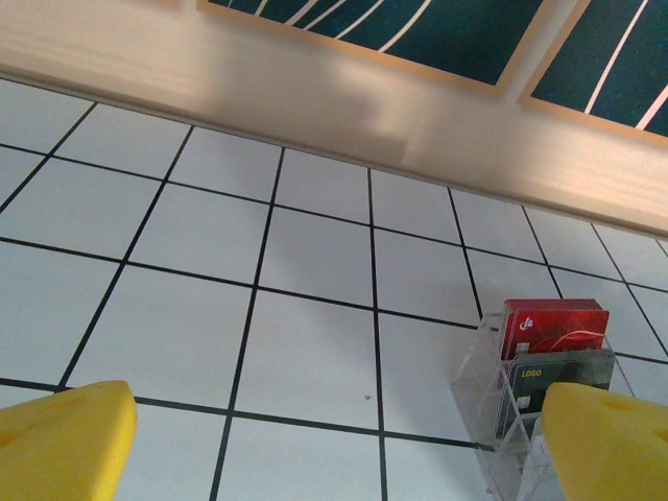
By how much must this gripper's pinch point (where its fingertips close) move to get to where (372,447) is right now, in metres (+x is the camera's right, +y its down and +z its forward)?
(0.024, 0.091, 0.171)

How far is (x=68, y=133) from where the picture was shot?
1.279 ft

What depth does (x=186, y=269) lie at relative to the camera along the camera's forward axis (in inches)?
12.56

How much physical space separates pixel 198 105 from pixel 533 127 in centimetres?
38.8

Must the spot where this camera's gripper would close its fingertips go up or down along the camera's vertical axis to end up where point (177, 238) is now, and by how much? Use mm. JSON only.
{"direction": "up", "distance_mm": 46}

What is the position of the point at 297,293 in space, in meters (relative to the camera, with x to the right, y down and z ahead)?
(-0.027, 0.033, 0.332)

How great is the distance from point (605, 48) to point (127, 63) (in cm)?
49.7

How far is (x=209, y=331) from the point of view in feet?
0.95

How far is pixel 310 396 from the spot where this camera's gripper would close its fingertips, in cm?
19.5

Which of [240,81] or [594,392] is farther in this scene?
[240,81]

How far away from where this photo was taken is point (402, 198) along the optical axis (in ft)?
1.49

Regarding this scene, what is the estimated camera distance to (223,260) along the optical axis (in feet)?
1.10

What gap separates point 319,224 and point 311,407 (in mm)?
176

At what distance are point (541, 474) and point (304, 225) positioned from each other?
260 mm

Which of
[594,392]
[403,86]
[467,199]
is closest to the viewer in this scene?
[594,392]

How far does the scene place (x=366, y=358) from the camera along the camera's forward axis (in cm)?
30.8

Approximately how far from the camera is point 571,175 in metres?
0.52

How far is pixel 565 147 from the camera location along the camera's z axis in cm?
49.4

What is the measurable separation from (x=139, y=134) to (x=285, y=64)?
6.57 inches

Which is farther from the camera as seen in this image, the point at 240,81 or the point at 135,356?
the point at 240,81

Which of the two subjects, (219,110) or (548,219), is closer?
(219,110)

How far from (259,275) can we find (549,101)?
0.37 m

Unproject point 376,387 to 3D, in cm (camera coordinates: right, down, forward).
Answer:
(3.2, 9.6, 29.4)

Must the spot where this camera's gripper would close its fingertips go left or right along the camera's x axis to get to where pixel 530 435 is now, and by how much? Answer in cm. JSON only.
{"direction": "right", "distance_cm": 12.0}

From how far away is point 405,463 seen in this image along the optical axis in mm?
263

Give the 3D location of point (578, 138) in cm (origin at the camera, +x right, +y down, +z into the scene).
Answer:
(29.3, -13.6, 48.5)

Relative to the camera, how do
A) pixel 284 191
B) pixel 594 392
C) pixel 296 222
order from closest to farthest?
pixel 594 392, pixel 296 222, pixel 284 191
